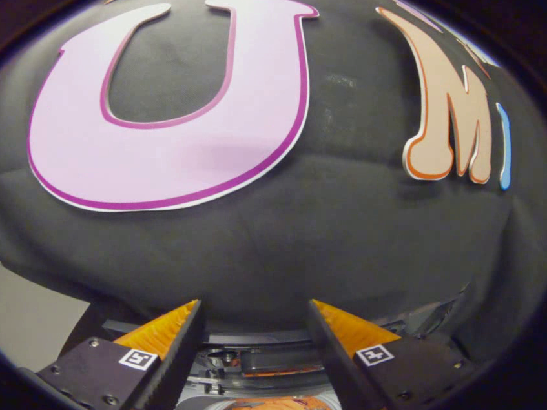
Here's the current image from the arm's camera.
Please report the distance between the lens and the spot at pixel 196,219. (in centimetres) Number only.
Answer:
15.0
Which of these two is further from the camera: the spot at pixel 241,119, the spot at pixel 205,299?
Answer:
spot at pixel 205,299
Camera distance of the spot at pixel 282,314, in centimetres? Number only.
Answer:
20.7
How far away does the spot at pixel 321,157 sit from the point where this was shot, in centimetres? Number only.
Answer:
15.8
